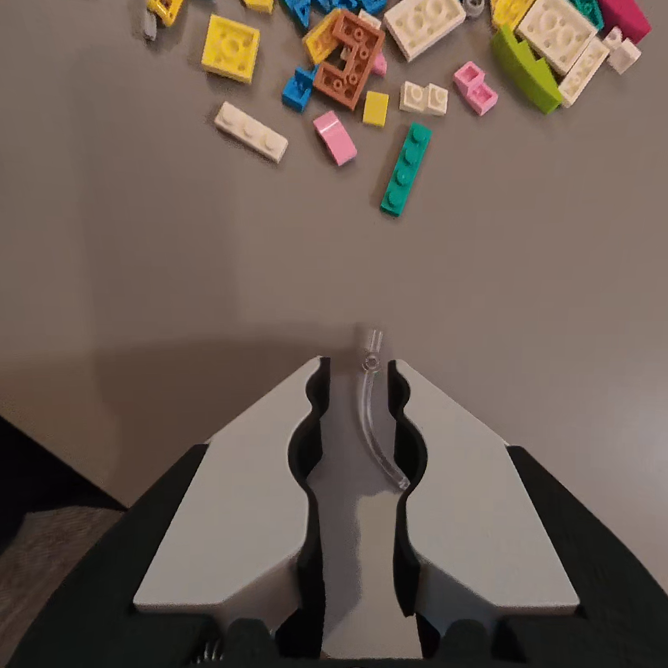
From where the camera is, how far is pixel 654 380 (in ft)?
0.547

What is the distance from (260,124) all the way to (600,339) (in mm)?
151

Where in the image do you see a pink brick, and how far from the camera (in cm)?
[334, 137], 16.2 cm

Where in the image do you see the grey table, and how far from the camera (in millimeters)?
[566,306], 167 millimeters

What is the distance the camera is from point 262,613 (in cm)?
6.3

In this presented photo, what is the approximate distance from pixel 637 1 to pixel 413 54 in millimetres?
92

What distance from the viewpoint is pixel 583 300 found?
0.168 meters

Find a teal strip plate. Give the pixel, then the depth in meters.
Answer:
[406, 167], 0.165 meters

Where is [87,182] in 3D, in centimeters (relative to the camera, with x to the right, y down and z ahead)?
(-8.3, -4.8, 16.2)

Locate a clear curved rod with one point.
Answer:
(367,414)

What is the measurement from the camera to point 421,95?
165 mm

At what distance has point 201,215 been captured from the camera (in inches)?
6.42

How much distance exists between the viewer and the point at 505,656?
0.054m

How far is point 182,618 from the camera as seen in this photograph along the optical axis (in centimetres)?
5.8

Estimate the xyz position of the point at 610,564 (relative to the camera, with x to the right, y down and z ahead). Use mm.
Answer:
(45, 38, 61)

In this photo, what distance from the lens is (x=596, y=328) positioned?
0.167m
